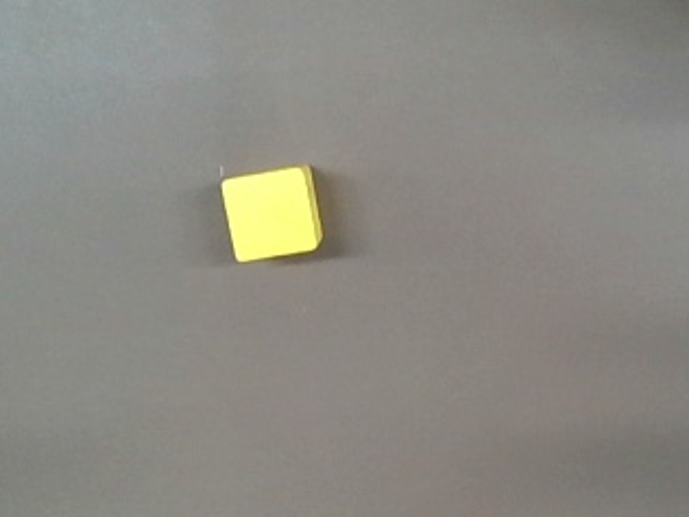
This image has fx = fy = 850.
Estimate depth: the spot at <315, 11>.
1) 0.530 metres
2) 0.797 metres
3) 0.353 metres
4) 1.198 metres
1

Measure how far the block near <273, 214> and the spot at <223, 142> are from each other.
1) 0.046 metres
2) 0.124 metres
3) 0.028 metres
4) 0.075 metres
4

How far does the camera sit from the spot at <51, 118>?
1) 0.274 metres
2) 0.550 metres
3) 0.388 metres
2

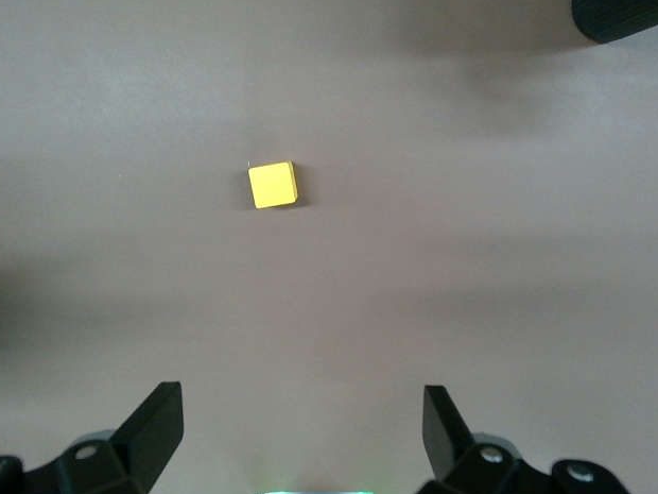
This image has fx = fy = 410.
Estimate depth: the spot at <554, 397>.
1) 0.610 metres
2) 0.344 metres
1

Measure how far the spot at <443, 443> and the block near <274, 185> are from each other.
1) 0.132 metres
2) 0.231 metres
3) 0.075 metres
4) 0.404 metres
4

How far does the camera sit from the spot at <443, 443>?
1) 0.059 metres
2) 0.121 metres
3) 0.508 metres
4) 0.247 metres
2

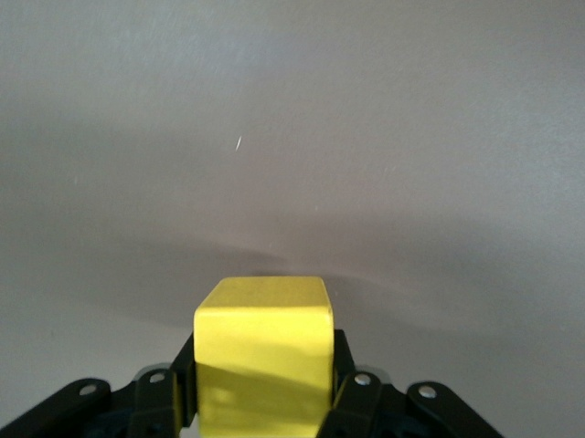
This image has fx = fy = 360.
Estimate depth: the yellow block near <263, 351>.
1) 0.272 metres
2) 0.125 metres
2

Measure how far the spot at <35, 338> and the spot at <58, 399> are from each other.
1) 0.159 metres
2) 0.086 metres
1

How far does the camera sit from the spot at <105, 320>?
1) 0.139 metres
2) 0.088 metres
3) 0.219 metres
3

